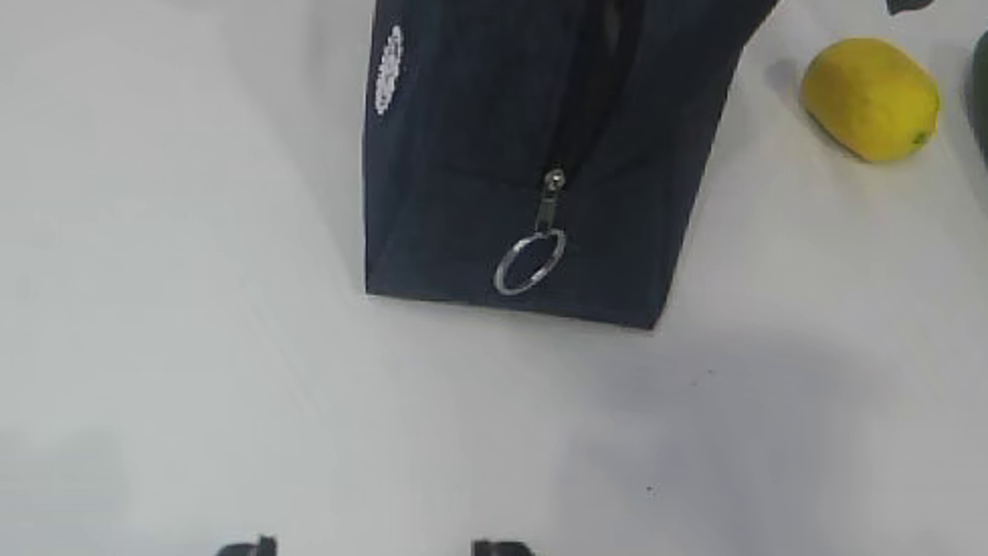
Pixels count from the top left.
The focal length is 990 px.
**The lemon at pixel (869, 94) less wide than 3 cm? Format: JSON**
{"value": false}

